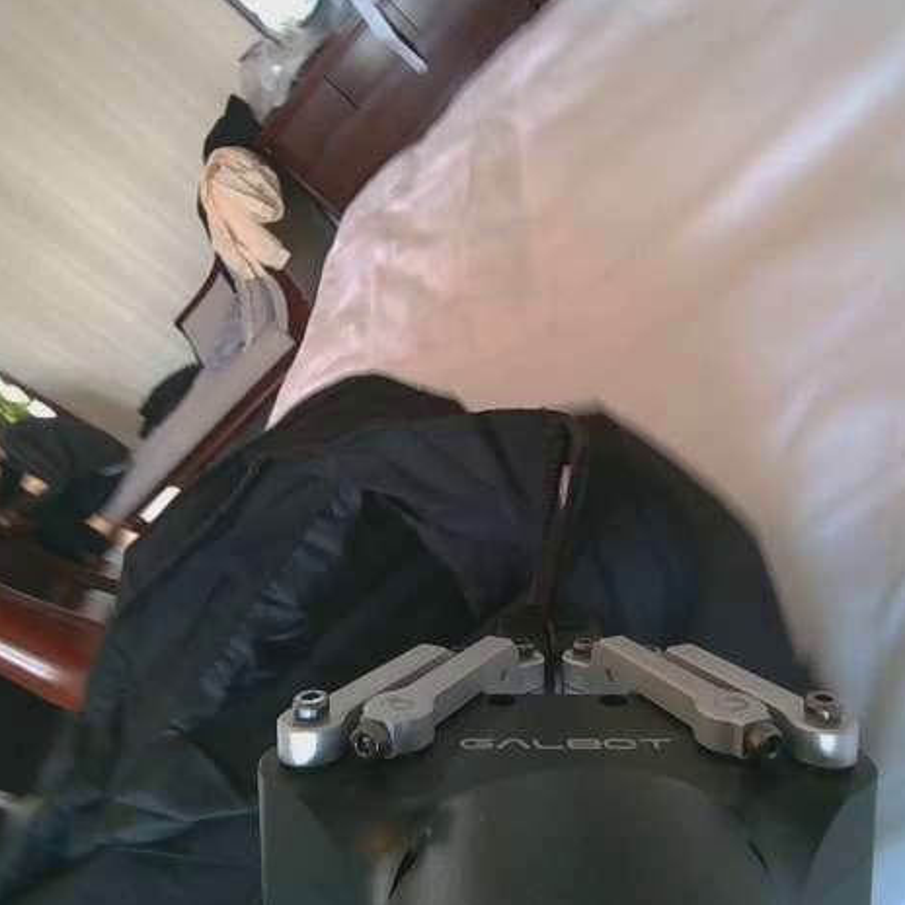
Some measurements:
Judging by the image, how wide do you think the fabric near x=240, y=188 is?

~0.31 metres

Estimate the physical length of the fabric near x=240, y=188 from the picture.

~0.48 metres

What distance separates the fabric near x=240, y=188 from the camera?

~2.83 metres

